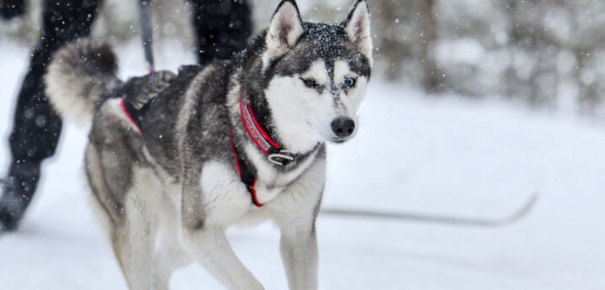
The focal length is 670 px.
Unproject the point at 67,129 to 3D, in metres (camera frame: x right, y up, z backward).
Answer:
(-3.16, 0.22, -9.09)

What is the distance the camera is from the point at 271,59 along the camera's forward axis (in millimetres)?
2495

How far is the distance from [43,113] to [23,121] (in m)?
0.15

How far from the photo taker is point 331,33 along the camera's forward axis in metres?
2.48

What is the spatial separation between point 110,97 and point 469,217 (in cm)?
384

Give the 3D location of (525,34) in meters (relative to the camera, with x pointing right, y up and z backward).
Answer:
(7.76, 3.84, -23.07)

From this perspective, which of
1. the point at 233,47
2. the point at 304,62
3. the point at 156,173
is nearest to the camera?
the point at 304,62

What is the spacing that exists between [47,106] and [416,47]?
14811mm

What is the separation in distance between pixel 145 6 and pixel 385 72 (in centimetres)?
1698

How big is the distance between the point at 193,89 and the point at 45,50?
1.41 meters

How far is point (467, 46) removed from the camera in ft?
69.9

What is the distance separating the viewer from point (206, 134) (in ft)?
8.57

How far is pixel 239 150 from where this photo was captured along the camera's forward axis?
2.50 m

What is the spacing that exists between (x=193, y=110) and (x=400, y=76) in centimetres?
1729

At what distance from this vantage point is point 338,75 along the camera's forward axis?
2.38 metres

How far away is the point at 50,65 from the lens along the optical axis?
3.50m

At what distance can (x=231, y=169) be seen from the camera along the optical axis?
2474 millimetres

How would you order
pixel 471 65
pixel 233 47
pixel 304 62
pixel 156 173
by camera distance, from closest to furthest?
pixel 304 62, pixel 156 173, pixel 233 47, pixel 471 65

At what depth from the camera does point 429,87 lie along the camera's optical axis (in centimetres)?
1487

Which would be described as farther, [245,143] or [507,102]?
[507,102]

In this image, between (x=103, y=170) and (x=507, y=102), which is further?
(x=507, y=102)

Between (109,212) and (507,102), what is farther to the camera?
(507,102)

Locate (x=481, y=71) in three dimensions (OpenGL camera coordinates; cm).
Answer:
(602, 249, -2230)
